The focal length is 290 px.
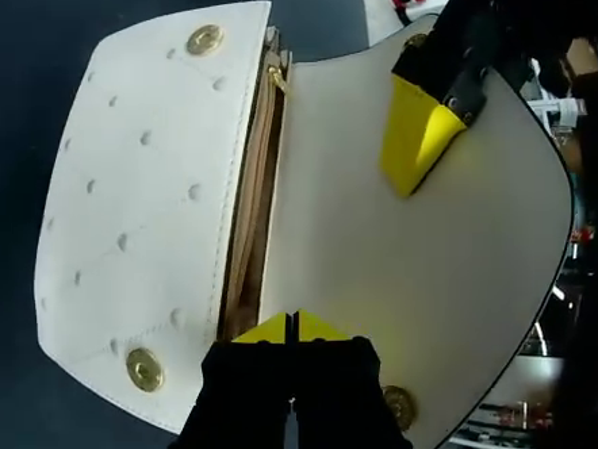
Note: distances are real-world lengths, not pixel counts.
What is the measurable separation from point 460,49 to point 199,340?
0.13 m

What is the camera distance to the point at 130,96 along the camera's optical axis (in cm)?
11.4

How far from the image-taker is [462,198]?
0.282ft

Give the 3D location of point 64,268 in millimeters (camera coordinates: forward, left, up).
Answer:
(110, 120, -25)

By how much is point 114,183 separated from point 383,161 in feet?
0.38

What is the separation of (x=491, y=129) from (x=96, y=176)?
167mm

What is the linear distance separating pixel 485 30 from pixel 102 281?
18.0 centimetres

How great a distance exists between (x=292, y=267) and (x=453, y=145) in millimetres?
84

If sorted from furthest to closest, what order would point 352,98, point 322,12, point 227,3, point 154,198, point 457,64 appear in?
point 322,12
point 227,3
point 352,98
point 154,198
point 457,64

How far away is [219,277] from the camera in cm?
9.7

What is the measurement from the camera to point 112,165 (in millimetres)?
111

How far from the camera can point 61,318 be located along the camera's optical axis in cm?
10.7

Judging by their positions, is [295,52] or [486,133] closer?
[486,133]

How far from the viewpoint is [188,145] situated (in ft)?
0.34

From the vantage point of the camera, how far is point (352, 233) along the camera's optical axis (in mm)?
118

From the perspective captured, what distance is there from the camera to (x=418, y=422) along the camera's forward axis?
79 mm

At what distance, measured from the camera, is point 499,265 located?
71mm

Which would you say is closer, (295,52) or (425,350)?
(425,350)

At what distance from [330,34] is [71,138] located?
0.40m

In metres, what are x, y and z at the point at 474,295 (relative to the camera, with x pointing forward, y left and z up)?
(0.077, -0.056, -0.023)

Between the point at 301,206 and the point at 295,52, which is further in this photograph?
the point at 295,52

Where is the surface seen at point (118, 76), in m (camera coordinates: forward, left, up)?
(0.118, 0.099, 0.080)

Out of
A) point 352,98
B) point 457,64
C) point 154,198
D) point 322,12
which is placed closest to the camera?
point 457,64
